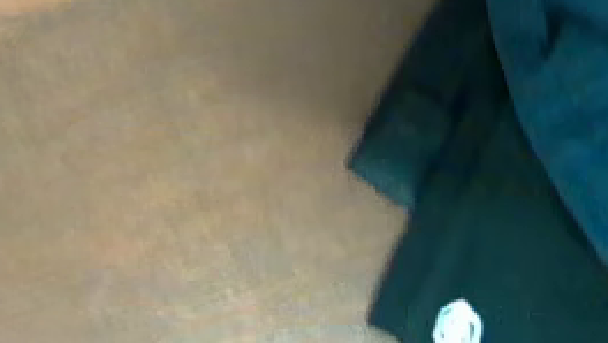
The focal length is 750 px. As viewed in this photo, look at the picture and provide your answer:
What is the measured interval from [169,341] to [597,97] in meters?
0.189

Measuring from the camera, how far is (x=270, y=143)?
31.4 cm

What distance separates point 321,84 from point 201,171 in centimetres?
6.2

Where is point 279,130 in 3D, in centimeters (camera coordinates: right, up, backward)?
(-0.9, 1.8, -31.5)

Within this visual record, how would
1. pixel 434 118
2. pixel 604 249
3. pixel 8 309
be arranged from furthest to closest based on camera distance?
pixel 8 309, pixel 434 118, pixel 604 249

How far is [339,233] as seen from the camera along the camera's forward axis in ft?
0.990

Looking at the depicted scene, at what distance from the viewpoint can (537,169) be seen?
0.897ft

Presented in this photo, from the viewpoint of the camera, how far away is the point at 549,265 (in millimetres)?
271

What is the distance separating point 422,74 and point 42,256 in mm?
174

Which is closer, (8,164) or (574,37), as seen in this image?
(574,37)

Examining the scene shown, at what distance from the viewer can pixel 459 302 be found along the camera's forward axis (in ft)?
0.915

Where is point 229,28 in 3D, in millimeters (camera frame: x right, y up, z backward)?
(-32, 63, -328)

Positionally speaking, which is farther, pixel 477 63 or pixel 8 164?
pixel 8 164

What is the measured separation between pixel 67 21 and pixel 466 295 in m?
0.212

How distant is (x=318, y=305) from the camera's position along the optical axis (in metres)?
0.298

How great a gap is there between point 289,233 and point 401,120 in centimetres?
6.4

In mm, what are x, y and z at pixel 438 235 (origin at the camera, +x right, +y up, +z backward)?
(52, -24, -284)

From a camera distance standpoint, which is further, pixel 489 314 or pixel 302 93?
pixel 302 93

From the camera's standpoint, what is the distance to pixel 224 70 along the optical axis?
0.324 meters

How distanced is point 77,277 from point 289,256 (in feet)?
0.288

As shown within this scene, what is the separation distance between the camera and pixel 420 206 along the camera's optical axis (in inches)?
11.34

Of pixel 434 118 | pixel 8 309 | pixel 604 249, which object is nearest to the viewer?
pixel 604 249

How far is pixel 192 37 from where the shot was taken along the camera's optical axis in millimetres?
330
